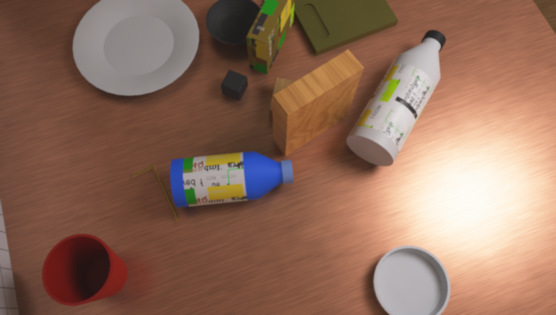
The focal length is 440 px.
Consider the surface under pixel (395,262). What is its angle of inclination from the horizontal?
0°.
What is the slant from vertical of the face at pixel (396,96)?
81°.
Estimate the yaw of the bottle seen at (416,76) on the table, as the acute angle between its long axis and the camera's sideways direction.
58°.
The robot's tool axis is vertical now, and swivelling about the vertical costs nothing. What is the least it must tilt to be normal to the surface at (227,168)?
6°.
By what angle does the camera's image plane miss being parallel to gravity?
70°.
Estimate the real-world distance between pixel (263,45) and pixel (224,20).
12.8 centimeters.
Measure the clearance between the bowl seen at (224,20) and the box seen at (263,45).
0.4 centimeters.
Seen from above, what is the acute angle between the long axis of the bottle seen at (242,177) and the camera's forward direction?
83°.
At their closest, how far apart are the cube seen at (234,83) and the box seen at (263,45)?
2.7 centimeters.
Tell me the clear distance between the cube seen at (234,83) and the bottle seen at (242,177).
9.0 centimeters.
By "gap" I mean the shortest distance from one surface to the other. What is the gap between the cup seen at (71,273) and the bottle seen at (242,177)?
8.7 centimeters.
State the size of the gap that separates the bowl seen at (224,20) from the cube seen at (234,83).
4.2 centimeters.
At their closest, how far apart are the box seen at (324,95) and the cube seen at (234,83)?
7.5 centimeters.
